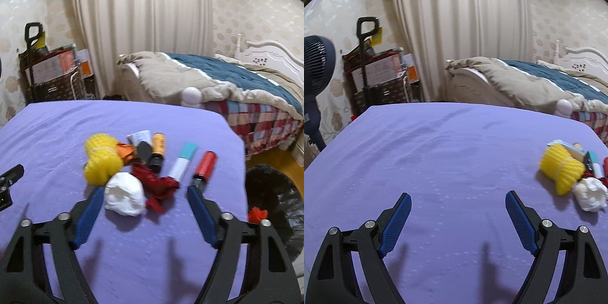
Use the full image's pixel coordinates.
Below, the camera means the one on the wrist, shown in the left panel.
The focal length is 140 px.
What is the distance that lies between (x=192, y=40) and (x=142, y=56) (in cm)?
141.5

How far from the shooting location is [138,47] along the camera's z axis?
154.5cm

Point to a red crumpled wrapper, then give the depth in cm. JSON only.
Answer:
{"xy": [158, 184], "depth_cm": 16.5}

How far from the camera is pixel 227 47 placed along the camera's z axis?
5.800 feet

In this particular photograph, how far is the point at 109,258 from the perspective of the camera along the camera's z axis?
118 mm

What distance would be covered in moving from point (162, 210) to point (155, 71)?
605 millimetres

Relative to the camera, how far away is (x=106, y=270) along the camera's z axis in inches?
4.25

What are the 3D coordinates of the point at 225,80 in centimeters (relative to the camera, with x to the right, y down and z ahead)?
(30.7, -29.4, 48.5)

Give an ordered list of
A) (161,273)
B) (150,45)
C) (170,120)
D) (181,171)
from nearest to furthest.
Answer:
(161,273), (181,171), (170,120), (150,45)

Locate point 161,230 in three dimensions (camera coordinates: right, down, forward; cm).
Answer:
(1.1, 8.9, 14.5)

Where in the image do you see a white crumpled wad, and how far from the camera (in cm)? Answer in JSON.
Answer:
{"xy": [125, 197], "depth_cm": 14.5}

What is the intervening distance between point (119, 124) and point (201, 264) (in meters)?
0.295

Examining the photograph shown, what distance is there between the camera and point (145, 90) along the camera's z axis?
544 mm

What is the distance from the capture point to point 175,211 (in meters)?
0.163

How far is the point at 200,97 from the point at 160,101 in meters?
0.149

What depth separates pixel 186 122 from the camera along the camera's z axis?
0.310 m

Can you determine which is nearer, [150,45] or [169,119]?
[169,119]

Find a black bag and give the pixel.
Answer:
[275, 199]

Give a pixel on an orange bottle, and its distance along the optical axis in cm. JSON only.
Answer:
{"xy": [158, 149], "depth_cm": 21.4}

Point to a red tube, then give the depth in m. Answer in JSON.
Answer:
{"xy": [204, 163], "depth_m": 0.191}

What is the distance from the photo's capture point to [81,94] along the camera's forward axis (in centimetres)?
129.6

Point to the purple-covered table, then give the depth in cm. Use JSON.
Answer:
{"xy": [41, 131], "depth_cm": 29.7}

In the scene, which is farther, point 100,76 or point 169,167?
point 100,76
